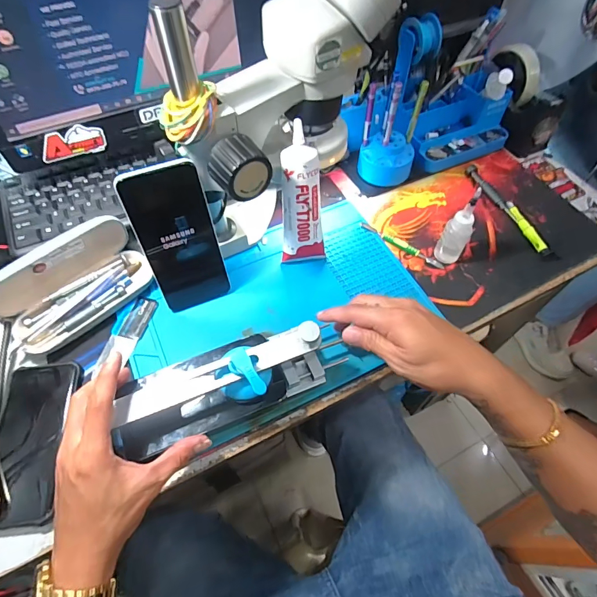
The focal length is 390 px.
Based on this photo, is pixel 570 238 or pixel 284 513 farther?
pixel 284 513

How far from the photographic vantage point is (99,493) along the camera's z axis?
0.301m

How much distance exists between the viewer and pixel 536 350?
1.179 m

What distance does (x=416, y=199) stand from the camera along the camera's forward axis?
56.0cm

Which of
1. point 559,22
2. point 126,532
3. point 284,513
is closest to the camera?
point 126,532

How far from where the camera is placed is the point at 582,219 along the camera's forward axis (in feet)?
1.774

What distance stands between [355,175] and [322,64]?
239 mm

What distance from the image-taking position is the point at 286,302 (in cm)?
47.5

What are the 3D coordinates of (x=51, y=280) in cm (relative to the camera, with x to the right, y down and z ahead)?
(-28.6, -2.1, 44.8)

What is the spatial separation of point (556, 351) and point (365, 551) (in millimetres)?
970

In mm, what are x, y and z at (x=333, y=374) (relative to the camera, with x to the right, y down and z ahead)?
(37, 82, 422)

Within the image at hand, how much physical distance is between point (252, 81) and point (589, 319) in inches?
42.84

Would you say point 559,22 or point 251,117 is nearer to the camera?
point 251,117

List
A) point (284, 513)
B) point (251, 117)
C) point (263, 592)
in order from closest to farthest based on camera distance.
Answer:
point (251, 117) → point (263, 592) → point (284, 513)

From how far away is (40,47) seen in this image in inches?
14.61

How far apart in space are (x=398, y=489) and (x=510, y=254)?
1.106 ft

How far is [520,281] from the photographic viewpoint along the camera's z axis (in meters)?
0.490

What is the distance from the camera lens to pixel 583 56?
0.565m

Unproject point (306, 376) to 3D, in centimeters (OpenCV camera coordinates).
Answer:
(0.8, 8.0, 40.5)

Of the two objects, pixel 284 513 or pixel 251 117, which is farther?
pixel 284 513

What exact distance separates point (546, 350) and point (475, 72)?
0.884 meters

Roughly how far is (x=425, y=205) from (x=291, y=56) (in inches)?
11.01

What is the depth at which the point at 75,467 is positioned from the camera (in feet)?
0.995
